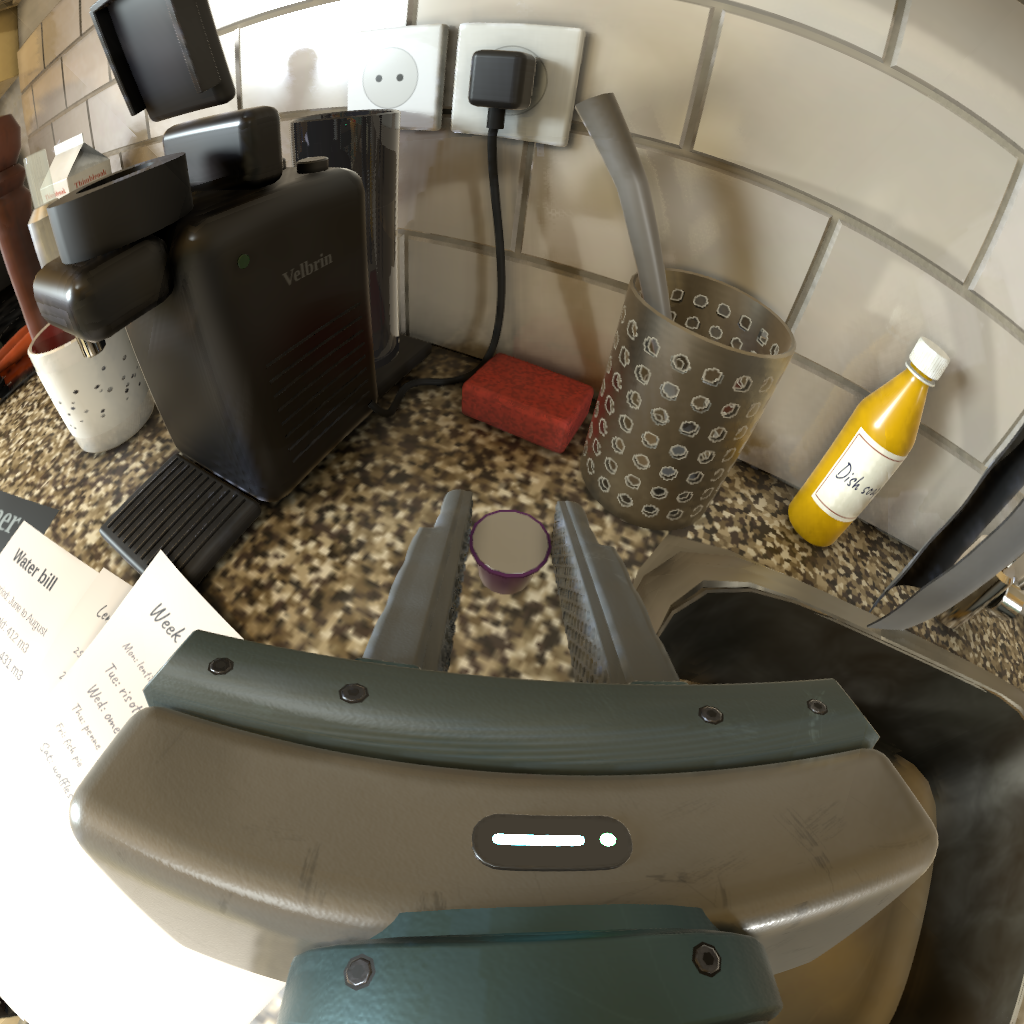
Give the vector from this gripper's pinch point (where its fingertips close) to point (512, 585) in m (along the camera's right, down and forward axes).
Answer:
(0.000, 0.028, 0.000)

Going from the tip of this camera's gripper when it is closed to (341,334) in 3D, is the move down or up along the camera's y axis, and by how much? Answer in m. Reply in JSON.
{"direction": "up", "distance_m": 0.111}

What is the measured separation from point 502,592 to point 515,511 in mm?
37

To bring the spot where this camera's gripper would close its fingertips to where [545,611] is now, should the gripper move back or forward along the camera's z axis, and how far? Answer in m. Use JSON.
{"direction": "forward", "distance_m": 0.052}

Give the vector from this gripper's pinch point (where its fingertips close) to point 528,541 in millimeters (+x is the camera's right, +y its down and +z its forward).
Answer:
(7, 9, -2)

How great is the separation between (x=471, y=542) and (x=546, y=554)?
0.106 ft

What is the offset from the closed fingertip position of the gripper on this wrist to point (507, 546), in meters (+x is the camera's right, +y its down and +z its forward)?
(-0.002, 0.011, -0.005)

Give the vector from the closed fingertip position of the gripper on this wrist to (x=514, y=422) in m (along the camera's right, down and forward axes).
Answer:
(0.002, -0.068, 0.128)

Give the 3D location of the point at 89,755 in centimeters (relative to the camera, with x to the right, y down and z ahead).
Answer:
(-22.9, 13.2, 16.3)

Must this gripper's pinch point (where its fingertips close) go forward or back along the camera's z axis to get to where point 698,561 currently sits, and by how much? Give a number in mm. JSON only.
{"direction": "forward", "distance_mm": 82}

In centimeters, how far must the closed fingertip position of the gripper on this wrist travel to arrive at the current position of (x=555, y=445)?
13.8

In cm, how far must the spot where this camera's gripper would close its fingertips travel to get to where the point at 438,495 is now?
10.9

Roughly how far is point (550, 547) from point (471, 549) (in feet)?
0.112

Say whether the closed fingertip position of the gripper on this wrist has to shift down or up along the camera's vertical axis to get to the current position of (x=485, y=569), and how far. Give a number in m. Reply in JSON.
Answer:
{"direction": "down", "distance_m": 0.020}

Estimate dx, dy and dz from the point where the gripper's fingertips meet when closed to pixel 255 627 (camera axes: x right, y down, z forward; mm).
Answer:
(-141, 59, 24)

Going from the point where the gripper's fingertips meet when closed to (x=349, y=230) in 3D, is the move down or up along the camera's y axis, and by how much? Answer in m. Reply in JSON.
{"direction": "up", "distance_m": 0.160}

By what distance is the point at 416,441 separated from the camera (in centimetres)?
33.5

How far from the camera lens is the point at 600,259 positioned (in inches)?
11.59

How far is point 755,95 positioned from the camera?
17.2 centimetres

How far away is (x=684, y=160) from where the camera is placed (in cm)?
22.2
